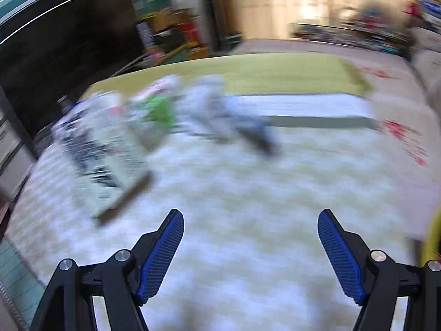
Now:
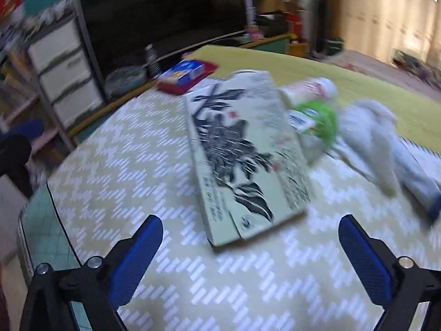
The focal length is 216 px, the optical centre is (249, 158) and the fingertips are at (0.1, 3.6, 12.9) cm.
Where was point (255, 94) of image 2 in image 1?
[95, 108]
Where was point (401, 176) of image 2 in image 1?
[232, 123]
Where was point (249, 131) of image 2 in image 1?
[94, 134]
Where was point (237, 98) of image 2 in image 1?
[85, 115]
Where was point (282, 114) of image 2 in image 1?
[112, 115]
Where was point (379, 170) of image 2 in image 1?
[211, 126]
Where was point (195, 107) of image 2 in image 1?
[62, 131]
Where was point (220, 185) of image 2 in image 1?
[83, 175]
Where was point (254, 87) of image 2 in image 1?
[94, 104]
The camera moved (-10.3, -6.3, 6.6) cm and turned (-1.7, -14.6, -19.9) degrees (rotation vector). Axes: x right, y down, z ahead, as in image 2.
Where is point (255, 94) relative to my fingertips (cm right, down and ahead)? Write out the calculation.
Same point in image 1: (95, 108)
Lens distortion: too large to triangulate
Depth by eye ≈ 16.9 cm
Right of the camera ≈ 0.4 cm
Down from the camera ≈ -5.2 cm
Offset = (right, down, depth) - fingertips = (0.4, -5.2, 16.9) - (0.1, 3.6, 12.9) = (0.3, -8.8, 4.0) cm
Between the fingers? no
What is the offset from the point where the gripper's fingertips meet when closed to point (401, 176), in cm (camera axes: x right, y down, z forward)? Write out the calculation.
Same point in image 1: (232, 123)
Lens distortion: too large to triangulate
Depth by eye ≈ 19.1 cm
Right of the camera ≈ 16.5 cm
Down from the camera ≈ 2.0 cm
Offset = (right, down, depth) - fingertips = (16.5, 2.0, 19.1) - (0.1, 3.6, 12.9) = (16.4, -1.6, 6.2) cm
Between the fingers? no
